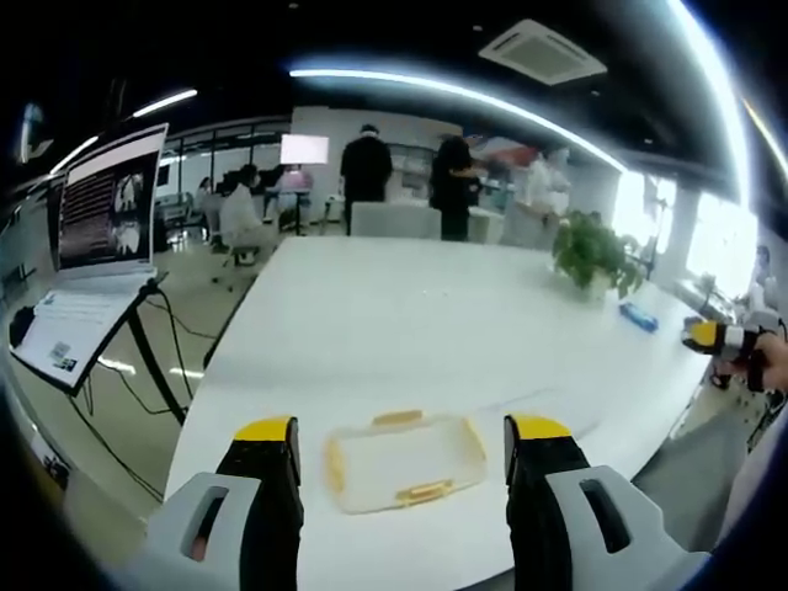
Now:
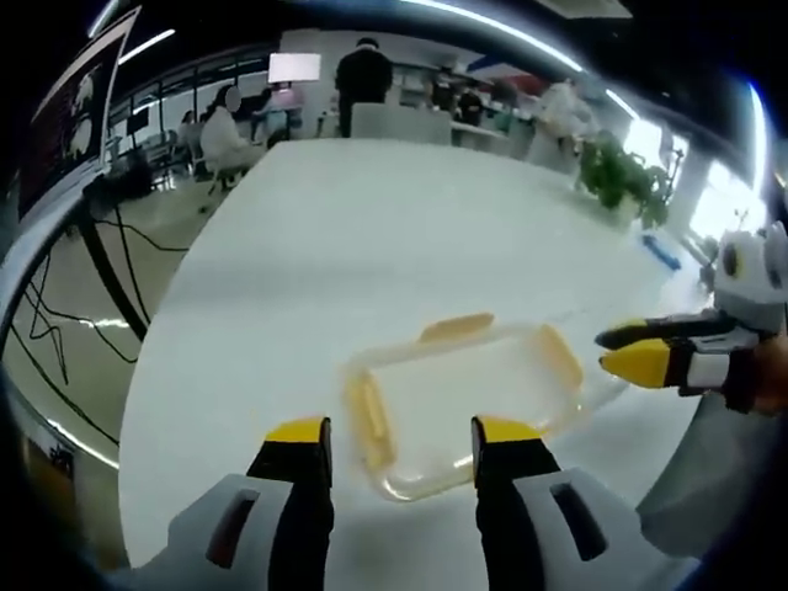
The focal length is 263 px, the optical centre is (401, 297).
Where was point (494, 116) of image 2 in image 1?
[492, 193]
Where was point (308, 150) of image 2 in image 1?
[315, 248]
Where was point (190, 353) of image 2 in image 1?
[223, 418]
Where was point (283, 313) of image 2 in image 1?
[287, 400]
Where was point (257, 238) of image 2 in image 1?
[269, 340]
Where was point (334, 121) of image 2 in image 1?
[340, 206]
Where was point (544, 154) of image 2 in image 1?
[530, 234]
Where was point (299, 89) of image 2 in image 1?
[308, 171]
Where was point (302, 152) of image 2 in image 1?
[310, 249]
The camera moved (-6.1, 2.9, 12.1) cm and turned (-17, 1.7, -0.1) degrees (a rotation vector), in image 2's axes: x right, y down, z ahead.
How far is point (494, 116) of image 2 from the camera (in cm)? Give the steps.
Same point in image 1: (492, 193)
Lens distortion: too large to triangulate
Depth by eye ≈ 303.7 cm
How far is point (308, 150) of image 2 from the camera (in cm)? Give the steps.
Same point in image 1: (315, 248)
Lens distortion: too large to triangulate
Depth by eye ≈ 72.0 cm
